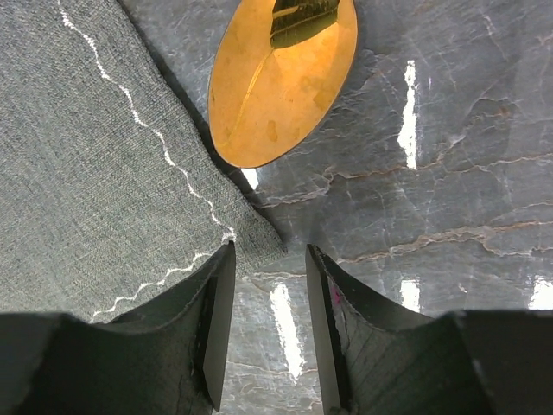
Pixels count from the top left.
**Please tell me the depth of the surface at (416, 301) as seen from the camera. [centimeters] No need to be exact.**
16 centimeters.

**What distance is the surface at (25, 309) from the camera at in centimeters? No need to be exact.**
23 centimeters.

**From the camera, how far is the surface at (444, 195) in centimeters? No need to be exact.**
13 centimeters.

